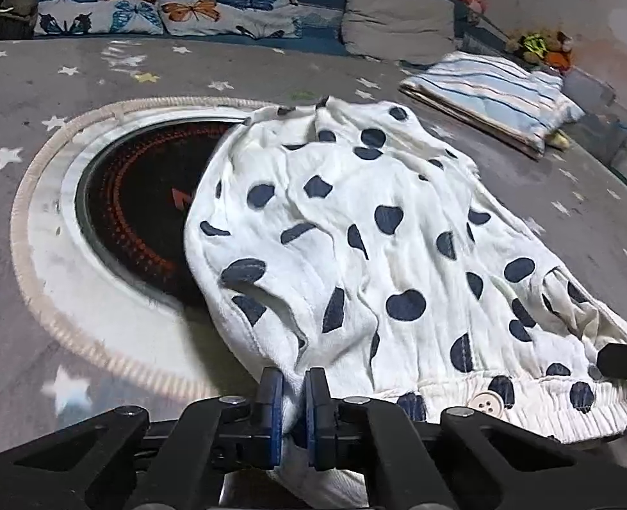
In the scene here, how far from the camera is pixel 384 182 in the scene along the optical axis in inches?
10.34

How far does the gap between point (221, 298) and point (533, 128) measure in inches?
19.98

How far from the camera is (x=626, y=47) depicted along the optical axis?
63.07 inches

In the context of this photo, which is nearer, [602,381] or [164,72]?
[602,381]

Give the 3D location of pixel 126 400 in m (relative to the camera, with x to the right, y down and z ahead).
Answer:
(-0.076, 0.059, 0.177)

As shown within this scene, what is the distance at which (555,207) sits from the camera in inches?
17.38

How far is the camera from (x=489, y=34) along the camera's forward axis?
217.3cm

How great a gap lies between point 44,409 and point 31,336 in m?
0.04

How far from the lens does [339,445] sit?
3.76 inches

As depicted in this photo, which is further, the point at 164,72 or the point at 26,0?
the point at 26,0

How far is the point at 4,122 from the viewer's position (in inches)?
12.04

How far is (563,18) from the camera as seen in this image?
6.207ft

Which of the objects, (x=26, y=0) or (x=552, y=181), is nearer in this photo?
(x=552, y=181)

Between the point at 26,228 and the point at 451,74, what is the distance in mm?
537

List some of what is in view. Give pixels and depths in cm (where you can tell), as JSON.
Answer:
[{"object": "round black cooktop", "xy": [143, 211], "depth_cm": 27.3}, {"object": "white button", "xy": [485, 400]}, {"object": "folded striped garment", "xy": [488, 102], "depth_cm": 54.6}]

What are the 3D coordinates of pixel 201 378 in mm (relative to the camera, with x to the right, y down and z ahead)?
(-48, 53, 197)

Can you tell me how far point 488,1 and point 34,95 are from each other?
269.8cm

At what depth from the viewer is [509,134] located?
1.758 feet
